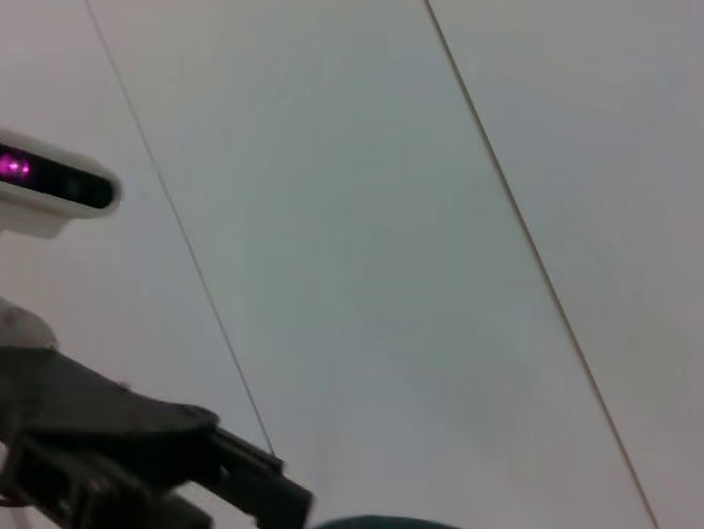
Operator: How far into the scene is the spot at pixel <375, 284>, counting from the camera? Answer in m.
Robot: 0.571
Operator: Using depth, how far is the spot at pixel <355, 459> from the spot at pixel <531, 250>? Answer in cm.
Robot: 26.7
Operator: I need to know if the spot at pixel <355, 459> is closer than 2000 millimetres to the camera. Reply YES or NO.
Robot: YES
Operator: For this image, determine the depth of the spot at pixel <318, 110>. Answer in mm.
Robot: 569
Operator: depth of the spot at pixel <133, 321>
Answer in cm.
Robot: 84.6
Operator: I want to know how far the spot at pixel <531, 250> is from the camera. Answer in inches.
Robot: 18.5
